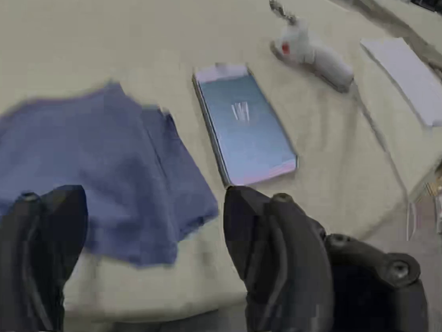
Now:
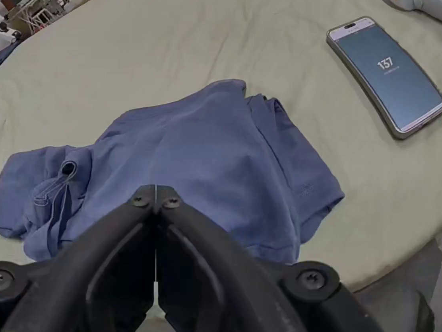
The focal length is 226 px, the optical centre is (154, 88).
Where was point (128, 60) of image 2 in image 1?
[20, 56]
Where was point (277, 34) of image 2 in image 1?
[153, 61]
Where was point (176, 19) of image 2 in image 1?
[76, 25]
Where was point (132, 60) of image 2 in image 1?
[23, 57]
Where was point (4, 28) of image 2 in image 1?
out of view
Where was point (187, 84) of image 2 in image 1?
[57, 91]
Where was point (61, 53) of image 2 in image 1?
out of view
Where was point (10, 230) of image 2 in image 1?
out of view
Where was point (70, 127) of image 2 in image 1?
out of view
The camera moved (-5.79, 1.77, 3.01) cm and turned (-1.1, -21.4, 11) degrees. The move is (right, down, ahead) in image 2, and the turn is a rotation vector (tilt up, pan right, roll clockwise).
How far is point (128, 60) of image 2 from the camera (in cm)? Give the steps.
In image 1: (20, 56)
Lens distortion: too large to triangulate
Estimated depth ~ 41.2 cm
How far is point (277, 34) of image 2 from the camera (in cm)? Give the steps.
In image 1: (153, 61)
Lens distortion: too large to triangulate
Estimated depth ~ 27.0 cm
